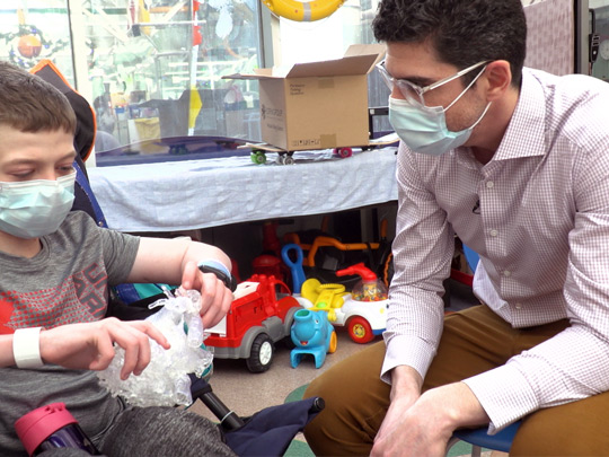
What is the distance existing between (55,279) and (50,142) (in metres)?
0.24

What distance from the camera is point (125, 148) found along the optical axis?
3693 millimetres

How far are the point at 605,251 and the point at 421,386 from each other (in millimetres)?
408

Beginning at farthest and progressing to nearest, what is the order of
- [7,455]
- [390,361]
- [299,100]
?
[299,100]
[390,361]
[7,455]

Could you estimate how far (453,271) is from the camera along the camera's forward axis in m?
3.42

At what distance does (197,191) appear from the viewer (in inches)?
109

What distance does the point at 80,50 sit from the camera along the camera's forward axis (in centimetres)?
343

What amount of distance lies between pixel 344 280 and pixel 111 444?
250 cm

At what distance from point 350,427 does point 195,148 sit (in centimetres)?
277

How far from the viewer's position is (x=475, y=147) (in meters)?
1.42

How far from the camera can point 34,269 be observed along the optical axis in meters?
1.21

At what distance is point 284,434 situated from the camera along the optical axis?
107 cm

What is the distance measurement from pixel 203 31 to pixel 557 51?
2.28m

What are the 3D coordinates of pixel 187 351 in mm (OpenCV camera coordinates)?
(-195, 206, 1162)

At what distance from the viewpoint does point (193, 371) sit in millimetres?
1210

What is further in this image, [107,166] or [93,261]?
[107,166]

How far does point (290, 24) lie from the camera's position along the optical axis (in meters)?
3.91

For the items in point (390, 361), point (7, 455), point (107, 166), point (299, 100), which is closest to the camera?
point (7, 455)

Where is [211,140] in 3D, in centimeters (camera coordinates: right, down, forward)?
(-52, -49, 388)

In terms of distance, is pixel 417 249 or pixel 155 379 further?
pixel 417 249

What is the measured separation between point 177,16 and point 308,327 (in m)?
2.00

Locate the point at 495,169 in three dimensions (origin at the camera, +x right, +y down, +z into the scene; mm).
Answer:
(355, -109, 1312)

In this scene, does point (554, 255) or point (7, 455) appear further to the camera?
point (554, 255)
